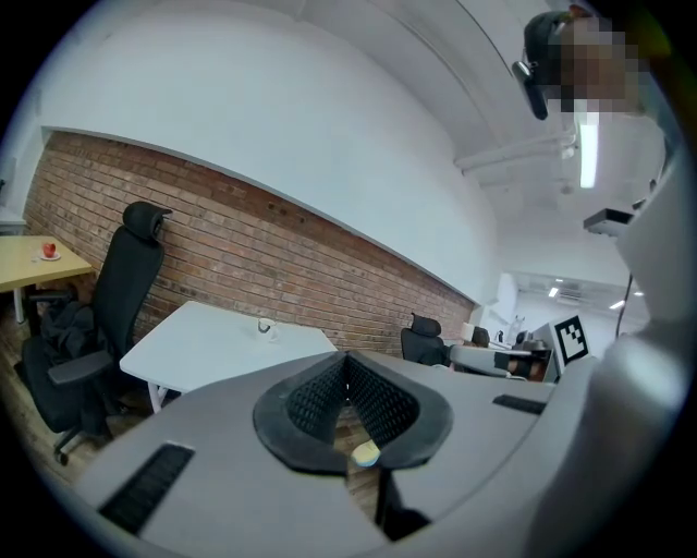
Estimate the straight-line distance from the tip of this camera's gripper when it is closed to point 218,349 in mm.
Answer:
621

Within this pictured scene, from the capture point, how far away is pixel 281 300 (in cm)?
92.1

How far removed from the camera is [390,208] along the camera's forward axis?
41.93 inches

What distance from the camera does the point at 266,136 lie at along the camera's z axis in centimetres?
62.1

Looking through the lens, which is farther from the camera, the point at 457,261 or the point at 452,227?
the point at 457,261

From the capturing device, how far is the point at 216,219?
27.25 inches

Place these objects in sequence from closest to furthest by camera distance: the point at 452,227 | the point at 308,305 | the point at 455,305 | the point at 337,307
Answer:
the point at 308,305 → the point at 337,307 → the point at 452,227 → the point at 455,305

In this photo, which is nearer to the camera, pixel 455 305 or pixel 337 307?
pixel 337 307

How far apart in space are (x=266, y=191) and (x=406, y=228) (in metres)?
0.975

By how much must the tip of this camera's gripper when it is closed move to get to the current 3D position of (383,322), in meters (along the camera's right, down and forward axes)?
(0.306, 0.340, 1.250)

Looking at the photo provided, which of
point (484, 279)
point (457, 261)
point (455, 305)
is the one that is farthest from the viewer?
point (484, 279)

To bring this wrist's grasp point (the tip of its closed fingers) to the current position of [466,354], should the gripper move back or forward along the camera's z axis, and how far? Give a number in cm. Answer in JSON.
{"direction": "forward", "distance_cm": 5.8}

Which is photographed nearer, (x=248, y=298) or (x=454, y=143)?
(x=248, y=298)

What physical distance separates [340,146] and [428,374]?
1.110m

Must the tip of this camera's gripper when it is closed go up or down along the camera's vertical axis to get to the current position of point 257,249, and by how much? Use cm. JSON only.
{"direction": "up", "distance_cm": 20.2}

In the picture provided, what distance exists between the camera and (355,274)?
3.790 ft

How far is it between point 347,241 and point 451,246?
3.873 feet

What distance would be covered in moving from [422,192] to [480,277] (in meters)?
1.893

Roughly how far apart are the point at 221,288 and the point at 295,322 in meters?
0.470

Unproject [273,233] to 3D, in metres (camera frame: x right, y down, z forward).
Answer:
(-0.408, -0.237, 0.856)

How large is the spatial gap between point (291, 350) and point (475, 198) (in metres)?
2.737

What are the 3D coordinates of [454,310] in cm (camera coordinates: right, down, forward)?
(153.7, 48.5, 208.2)

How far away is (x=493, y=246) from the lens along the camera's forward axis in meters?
2.466

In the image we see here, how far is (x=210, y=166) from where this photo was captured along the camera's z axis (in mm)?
556

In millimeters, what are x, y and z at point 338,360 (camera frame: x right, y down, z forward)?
(-6, 51, 94)

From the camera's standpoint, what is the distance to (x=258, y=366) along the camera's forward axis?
0.483 meters

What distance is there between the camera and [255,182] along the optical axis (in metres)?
0.669
